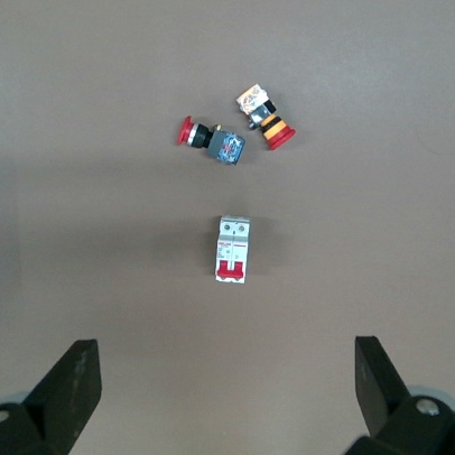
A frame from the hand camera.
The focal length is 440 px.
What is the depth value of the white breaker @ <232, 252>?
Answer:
50.7 centimetres
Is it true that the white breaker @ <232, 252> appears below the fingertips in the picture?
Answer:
no
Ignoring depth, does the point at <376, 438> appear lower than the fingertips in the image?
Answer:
yes
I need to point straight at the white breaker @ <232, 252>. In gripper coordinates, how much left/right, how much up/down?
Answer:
1.3 centimetres to the left and 5.6 centimetres down
